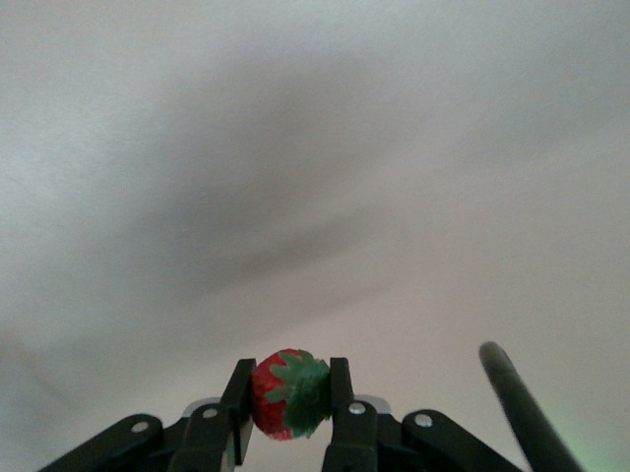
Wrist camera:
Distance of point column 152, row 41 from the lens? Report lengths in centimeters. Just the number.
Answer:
25.4
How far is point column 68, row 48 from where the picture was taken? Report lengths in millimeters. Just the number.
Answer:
257
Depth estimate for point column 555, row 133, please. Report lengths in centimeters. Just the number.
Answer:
27.7
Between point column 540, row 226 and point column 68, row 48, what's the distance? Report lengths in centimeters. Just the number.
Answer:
38.0
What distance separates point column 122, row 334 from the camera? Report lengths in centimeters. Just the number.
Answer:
38.6
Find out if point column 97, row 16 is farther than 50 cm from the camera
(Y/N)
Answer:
N
